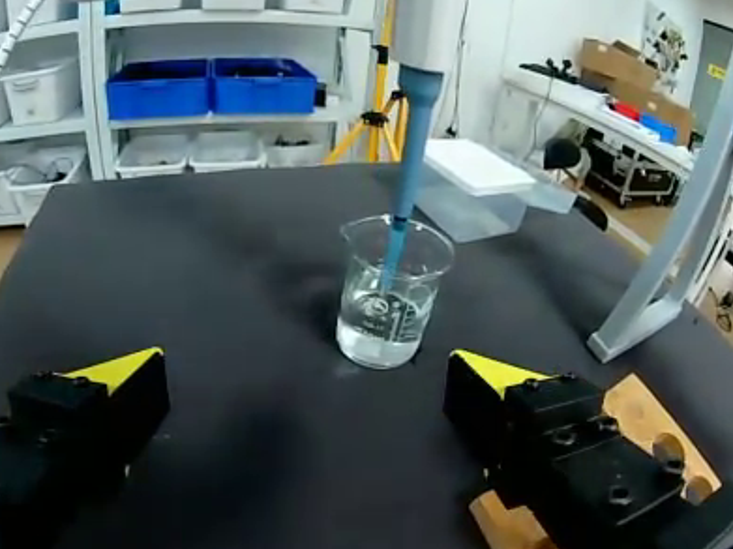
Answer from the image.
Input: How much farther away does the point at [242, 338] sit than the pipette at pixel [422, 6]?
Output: about 5.0 inches
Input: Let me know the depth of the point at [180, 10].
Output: about 43.0 inches
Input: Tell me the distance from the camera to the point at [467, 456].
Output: about 8.3 inches
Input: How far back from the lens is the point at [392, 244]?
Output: about 8.8 inches
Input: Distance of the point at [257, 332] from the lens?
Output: about 10.5 inches
